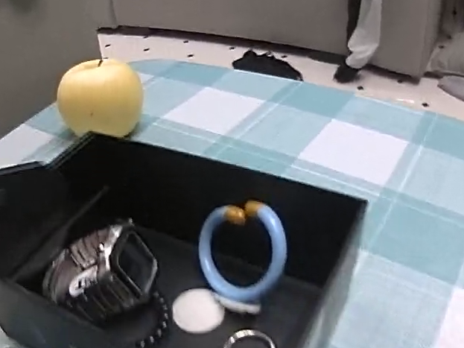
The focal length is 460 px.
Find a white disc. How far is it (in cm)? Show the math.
Location: (197, 311)
Edge pixels: (177, 326), (215, 299)
Size in pixels = √((215 - 177)² + (326 - 299)²) = 47 px
True size ≈ 2.6 cm
Distance = focal length × true size / size in pixels = 460 × 2.6 / 47 = 25.4 cm
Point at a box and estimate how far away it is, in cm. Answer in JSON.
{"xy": [106, 180], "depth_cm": 29.3}
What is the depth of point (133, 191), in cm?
28.8
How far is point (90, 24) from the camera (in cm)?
52.8
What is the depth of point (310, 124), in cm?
40.5
